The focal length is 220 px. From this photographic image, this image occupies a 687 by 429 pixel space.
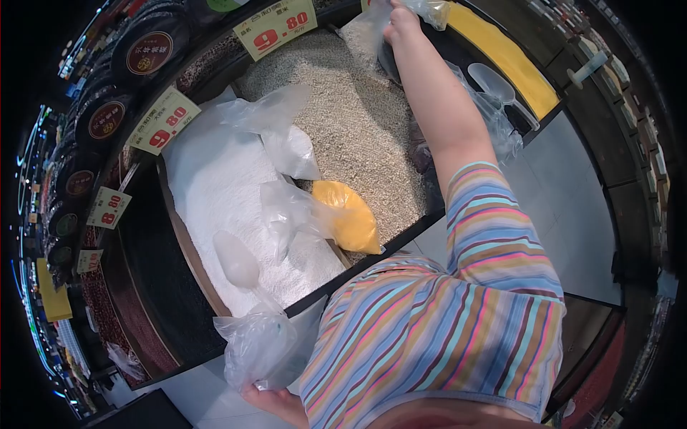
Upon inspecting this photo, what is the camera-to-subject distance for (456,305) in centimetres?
17.3

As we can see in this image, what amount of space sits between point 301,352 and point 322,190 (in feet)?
1.206

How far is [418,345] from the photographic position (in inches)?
6.82

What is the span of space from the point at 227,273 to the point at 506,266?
565mm

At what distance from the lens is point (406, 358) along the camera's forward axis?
175mm

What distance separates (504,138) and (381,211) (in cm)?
32.2

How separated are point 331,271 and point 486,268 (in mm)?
414

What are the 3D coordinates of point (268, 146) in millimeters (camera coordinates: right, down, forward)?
(-155, -150, 397)

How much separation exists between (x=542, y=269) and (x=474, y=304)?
0.232ft

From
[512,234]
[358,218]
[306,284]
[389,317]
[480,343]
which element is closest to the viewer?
[480,343]

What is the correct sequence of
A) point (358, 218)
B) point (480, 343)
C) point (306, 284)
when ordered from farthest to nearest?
point (306, 284)
point (358, 218)
point (480, 343)

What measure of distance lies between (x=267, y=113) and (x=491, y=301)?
38.3cm

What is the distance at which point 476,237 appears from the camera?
0.614ft

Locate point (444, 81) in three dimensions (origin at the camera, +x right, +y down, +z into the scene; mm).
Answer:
(137, -198, 242)

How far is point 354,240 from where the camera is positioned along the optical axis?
0.484 metres

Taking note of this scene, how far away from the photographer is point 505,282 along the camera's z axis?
14.3 cm

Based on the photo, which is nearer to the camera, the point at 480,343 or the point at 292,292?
the point at 480,343

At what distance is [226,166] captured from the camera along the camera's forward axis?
0.521 m

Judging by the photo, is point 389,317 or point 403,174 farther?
point 403,174

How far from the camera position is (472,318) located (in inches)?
5.94

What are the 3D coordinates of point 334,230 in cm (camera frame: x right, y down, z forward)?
(-2.8, 1.9, 48.1)

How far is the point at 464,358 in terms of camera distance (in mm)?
136
